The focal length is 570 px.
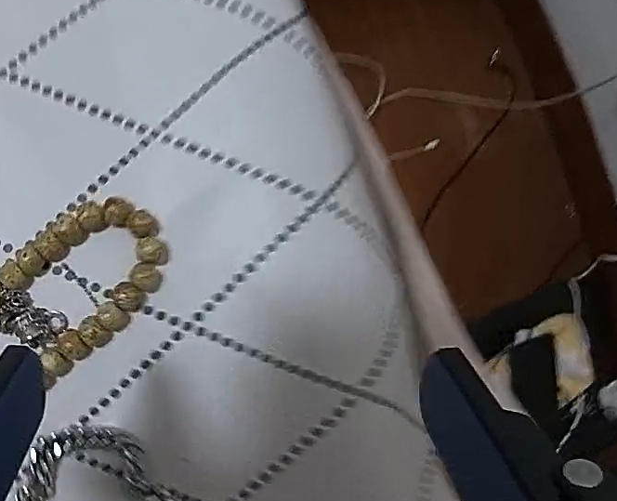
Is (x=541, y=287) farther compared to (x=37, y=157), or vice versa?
(x=541, y=287)

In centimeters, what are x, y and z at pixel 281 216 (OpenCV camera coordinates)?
(-0.9, -1.2, 19.9)

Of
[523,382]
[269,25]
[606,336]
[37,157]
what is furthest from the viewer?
[606,336]

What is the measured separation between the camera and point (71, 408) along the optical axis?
178 millimetres

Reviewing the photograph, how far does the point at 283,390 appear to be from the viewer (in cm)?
19.4

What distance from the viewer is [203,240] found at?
19.3 centimetres

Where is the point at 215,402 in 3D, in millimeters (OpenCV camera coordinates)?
(-31, 52, 189)

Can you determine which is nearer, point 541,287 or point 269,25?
point 269,25

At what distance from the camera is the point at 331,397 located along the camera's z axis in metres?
0.197

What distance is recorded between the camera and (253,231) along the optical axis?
19.7cm

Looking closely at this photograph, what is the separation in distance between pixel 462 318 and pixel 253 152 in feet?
1.815

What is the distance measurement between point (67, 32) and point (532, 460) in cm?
20.0

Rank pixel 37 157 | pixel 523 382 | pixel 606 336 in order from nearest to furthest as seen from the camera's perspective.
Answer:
pixel 37 157, pixel 523 382, pixel 606 336

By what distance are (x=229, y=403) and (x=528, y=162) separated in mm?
663

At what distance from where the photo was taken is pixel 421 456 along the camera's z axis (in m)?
0.210

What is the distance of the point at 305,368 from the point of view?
0.644 ft

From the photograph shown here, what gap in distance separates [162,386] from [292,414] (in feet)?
0.150

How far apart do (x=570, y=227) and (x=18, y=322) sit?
74.1 centimetres

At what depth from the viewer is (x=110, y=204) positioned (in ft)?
0.598

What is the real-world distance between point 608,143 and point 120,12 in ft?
2.180

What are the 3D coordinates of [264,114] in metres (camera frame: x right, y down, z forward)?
(-0.015, -0.049, 0.202)

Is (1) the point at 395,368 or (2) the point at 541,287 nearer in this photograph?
(1) the point at 395,368

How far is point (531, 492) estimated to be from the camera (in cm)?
7.3
